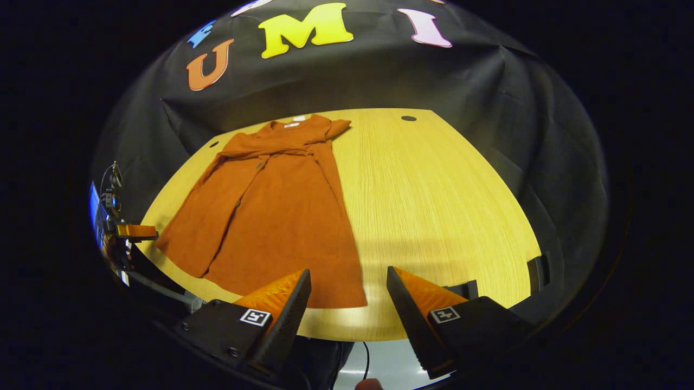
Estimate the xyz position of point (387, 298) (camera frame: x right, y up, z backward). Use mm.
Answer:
(46, -130, -167)

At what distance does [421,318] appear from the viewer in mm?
68

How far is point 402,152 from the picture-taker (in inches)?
14.34

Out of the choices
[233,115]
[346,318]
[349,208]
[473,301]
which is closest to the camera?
[473,301]

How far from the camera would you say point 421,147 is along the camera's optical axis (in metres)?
0.375

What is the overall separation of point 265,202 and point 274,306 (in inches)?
9.72

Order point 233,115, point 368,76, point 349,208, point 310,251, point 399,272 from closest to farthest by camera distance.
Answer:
point 399,272, point 310,251, point 349,208, point 368,76, point 233,115

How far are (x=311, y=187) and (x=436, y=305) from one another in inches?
10.96

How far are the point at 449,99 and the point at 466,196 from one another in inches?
23.55

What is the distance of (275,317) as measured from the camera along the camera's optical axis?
0.070 m

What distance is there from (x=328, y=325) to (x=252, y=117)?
34.64 inches

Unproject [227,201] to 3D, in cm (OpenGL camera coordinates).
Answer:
(-25.6, -0.5, -30.5)

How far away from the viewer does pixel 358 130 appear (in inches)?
18.31

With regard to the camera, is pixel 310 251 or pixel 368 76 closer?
pixel 310 251

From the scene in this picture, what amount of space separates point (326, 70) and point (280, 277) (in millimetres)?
713

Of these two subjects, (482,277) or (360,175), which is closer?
(482,277)

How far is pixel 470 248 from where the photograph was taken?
19.0 cm

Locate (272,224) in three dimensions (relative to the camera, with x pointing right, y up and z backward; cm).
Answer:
(-12.0, -4.6, -25.8)

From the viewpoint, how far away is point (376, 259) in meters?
0.206

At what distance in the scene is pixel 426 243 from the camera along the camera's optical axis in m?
0.210

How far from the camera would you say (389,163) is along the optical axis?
1.108ft

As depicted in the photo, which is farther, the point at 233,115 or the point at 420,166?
the point at 233,115

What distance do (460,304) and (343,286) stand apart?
146mm
